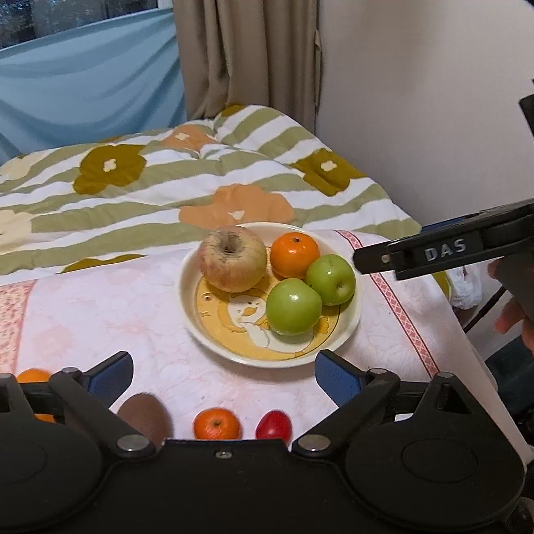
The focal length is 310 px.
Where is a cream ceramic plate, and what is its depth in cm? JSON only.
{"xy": [230, 323], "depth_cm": 31.9}
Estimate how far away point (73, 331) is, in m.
0.321
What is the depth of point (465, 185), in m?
0.646
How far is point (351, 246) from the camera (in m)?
0.397
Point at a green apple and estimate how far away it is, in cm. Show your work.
Pixel: (294, 307)
Edges: (270, 291), (313, 326)
Size in pixels = sqrt((313 - 270)**2 + (326 - 291)**2) = 55 px
Actual size ~ 5.2 cm
Distance from the camera = focal length * actual size / size in pixels = 310 * 5.2 / 55 = 29.3 cm
